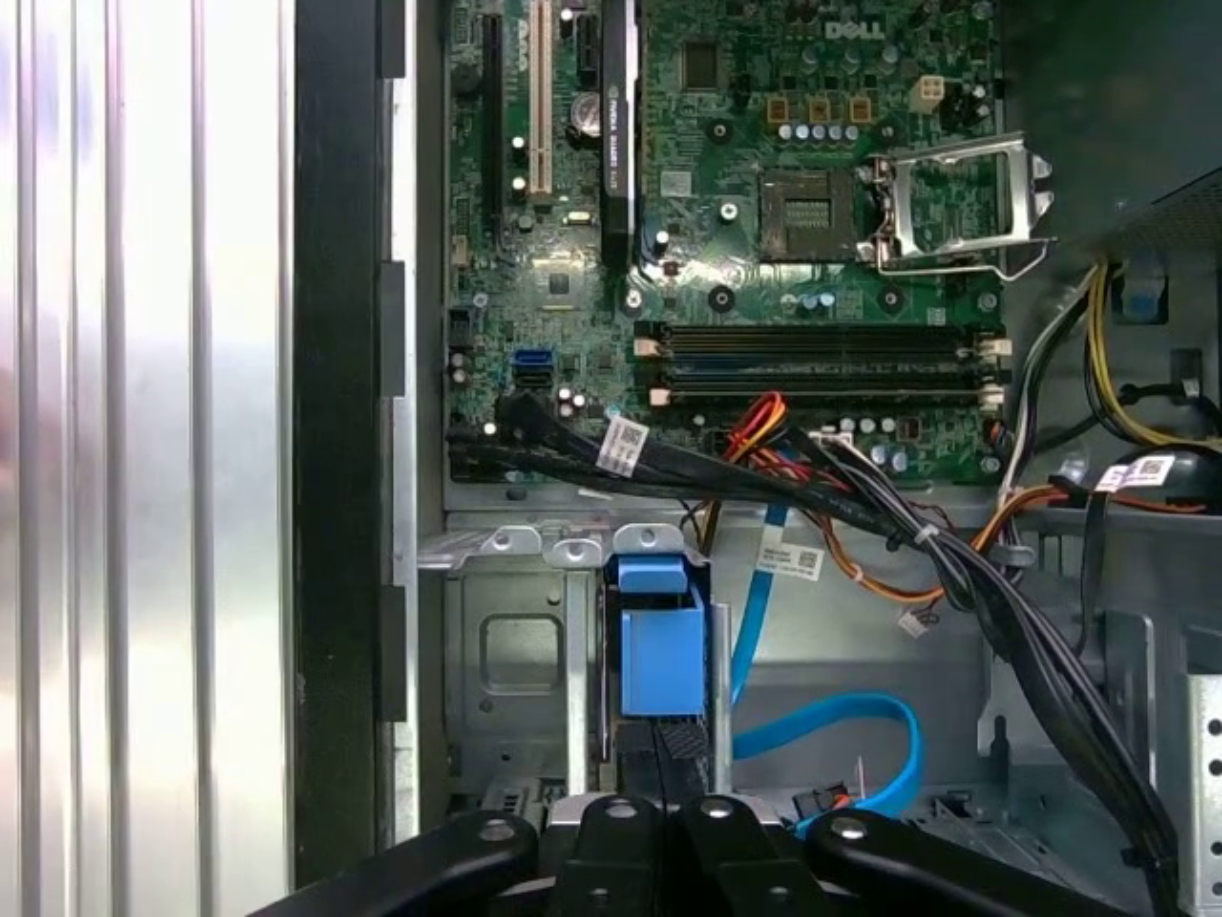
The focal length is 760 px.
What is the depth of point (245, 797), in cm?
34.5
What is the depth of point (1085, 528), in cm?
26.5
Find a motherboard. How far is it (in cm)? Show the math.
Location: (690, 230)
Endpoints: (449, 242), (969, 242)
Size in pixels = 969 − 449 = 520 px
True size ≈ 22.1 cm
Depth = focal length × true size ÷ size in pixels = 760 × 22.1 ÷ 520 = 32.3 cm
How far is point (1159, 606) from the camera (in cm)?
24.2
